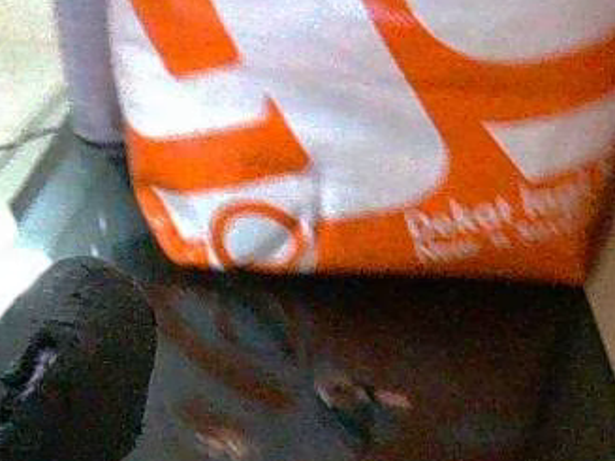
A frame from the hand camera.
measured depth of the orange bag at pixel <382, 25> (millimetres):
344
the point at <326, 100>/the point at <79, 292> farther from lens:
point at <326, 100>
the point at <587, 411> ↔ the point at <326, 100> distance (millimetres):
198
